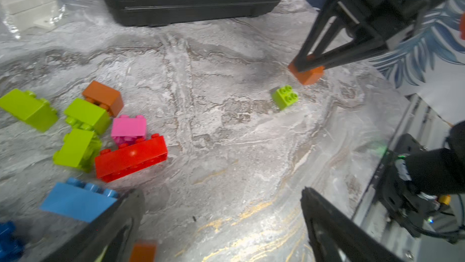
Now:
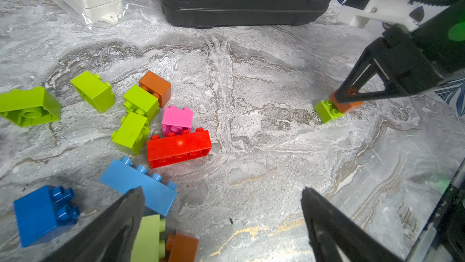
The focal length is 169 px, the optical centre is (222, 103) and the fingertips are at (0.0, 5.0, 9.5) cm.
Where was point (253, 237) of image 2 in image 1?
[216, 229]
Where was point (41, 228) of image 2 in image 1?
out of view
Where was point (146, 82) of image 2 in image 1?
[90, 94]
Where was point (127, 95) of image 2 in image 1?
[69, 110]
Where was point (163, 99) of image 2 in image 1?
[113, 109]
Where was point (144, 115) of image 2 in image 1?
[91, 129]
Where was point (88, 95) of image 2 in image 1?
[19, 116]
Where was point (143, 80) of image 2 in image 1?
[86, 91]
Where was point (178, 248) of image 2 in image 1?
[137, 257]
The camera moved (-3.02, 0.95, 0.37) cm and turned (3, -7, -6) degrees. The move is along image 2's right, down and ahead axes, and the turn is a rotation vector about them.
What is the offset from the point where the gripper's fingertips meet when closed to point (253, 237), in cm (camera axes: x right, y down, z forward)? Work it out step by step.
Match in image 1: (216, 229)
Lens distortion: small
Without the rotation = (216, 229) rotated by (-3, 7, 6) degrees = (223, 243)
Shift in x = 223 - 253 = -30 px
Pixels from centre = 223 - 222 = 1 px
Depth = (focal length × move right - pixels from centre × move ahead) / shift = (169 × (-3.02) - 1 × 0.37) / (-30) = (-510.38 - 0.37) / (-30) = -510.75 / (-30) = 17.0 cm
Right of the camera ≈ 3.1 cm
Down from the camera ≈ 12.7 cm
From the fingertips = (right, down, depth) - fingertips = (3.1, 12.7, 17.0) - (0.0, 5.0, 9.5) = (3.1, 7.7, 7.5) cm
Is that point where the fingertips would close? no
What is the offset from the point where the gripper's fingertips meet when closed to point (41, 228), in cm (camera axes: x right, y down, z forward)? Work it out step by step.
Match in image 1: out of view, so can't triangulate
Depth ≈ 12.0 cm
Right of the camera ≈ -12.9 cm
Down from the camera ≈ 8.4 cm
From the fingertips = (right, down, depth) - fingertips = (-12.9, 8.4, 12.0) - (0.0, 5.0, 9.5) = (-12.9, 3.4, 2.5) cm
Is that point where the fingertips would close? no
